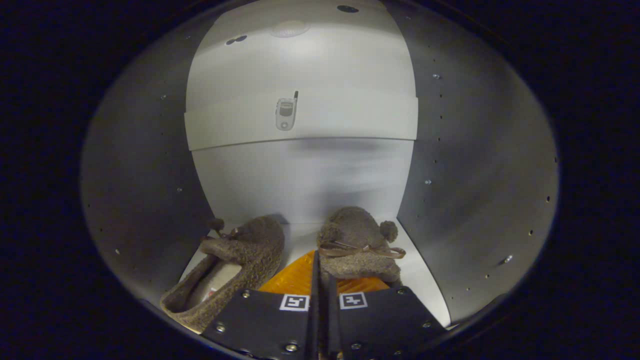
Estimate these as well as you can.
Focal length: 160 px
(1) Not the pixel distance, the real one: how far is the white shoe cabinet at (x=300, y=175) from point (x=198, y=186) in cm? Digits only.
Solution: 18.6
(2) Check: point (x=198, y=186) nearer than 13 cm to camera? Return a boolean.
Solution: False
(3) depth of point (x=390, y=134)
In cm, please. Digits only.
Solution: 19.7
